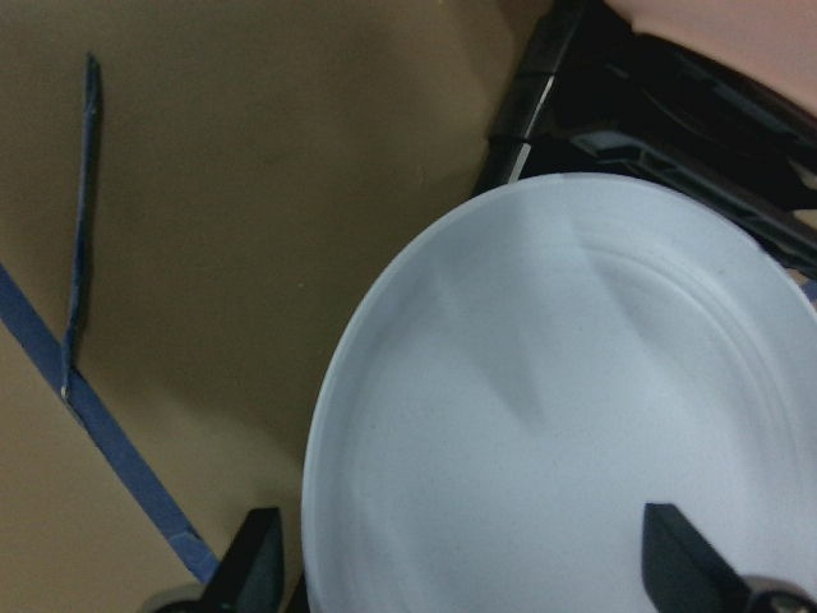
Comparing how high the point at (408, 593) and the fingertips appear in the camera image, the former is lower.
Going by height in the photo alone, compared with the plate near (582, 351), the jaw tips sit lower.
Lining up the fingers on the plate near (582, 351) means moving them 4.7 cm to the right and 3.8 cm up.
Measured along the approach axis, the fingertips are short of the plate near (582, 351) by 4.9 cm.
